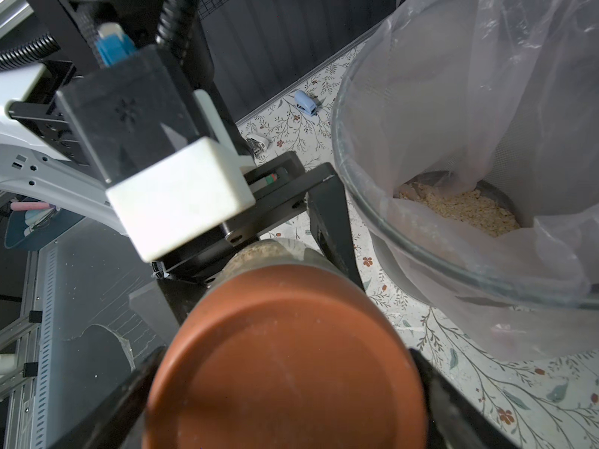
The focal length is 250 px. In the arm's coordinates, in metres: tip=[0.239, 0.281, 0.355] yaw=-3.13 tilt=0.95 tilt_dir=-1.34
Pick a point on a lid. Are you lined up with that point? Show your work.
Lid: at (287, 367)
Where the gripper would land if it went straight down: (292, 363)
Error right in the image ≈ 0.009 m
Error up in the image ≈ 0.001 m
Image right, in the arm's axes = (cos(yaw), sin(yaw)) = (cos(-3.13), sin(-3.13)) = (-1.000, -0.012)
Image up, in the arm's axes = (-sin(yaw), cos(yaw)) = (0.012, -1.000)
Move = error right * image right + error up * image up = 0.009 * (-1.000, -0.012) + 0.001 * (0.012, -1.000) = (-0.009, -0.001) m
Goal = tip + move = (0.239, 0.281) + (-0.009, -0.001) = (0.230, 0.280) m
Distance to move = sqrt((-0.009)^2 + (-0.001)^2) = 0.009 m
Lined up (within 0.02 m)? 0.009 < 0.02, so yes
